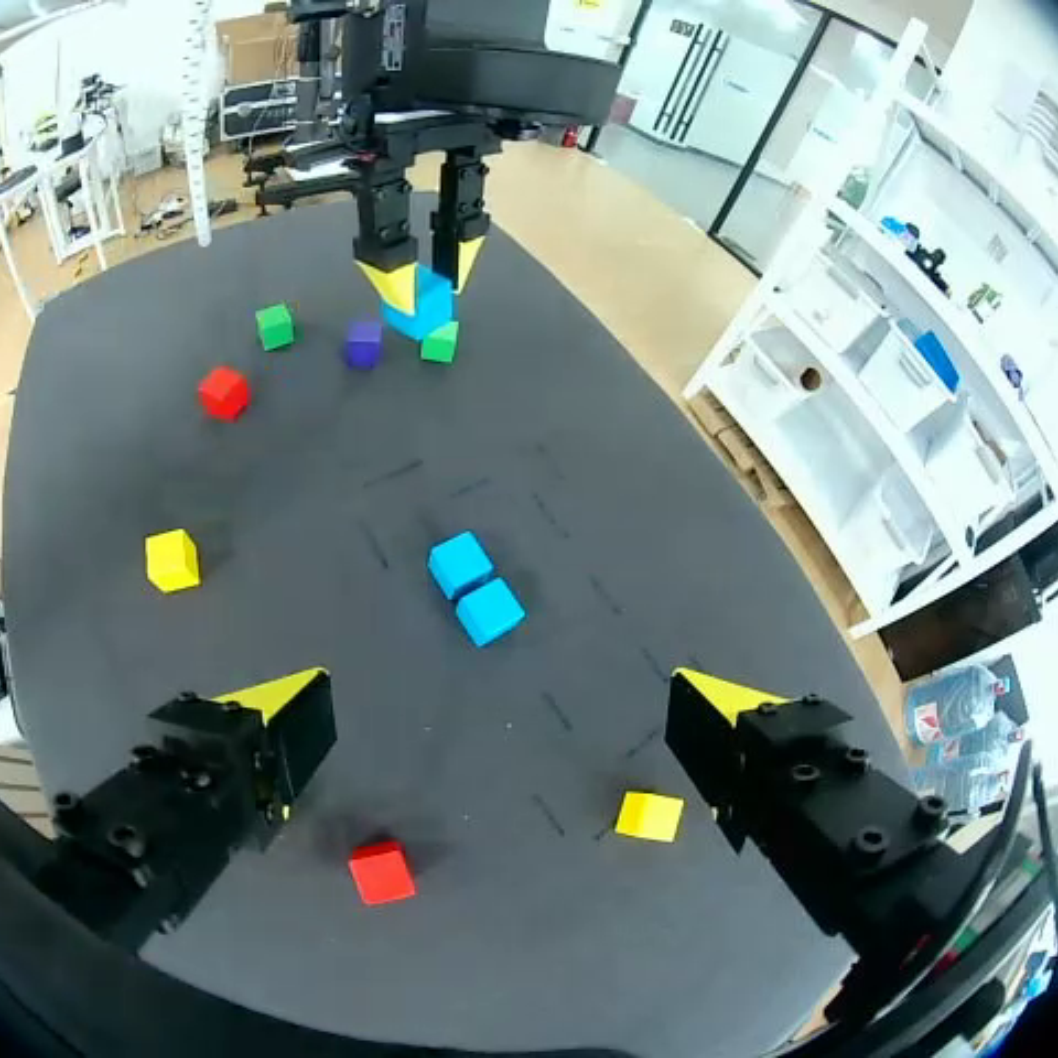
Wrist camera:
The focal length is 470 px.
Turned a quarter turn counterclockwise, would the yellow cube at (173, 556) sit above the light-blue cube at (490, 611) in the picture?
no

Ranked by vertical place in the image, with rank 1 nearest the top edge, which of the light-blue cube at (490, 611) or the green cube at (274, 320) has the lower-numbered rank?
the green cube

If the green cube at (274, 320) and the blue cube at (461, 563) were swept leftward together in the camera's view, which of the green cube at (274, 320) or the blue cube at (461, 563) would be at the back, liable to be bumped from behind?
the blue cube

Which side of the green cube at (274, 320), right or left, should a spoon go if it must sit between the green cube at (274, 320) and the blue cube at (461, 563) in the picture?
right

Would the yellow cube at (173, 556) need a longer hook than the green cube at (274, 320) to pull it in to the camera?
no

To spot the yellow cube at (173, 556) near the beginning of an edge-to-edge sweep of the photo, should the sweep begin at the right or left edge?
left

